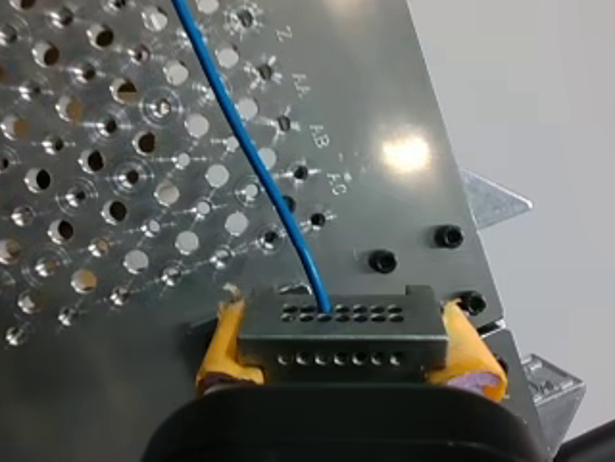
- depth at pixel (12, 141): 21.2 cm
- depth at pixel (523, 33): 25.0 cm
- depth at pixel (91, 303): 22.0 cm
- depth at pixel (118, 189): 21.7 cm
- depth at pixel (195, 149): 22.0 cm
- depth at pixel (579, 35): 25.4 cm
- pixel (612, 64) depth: 25.8 cm
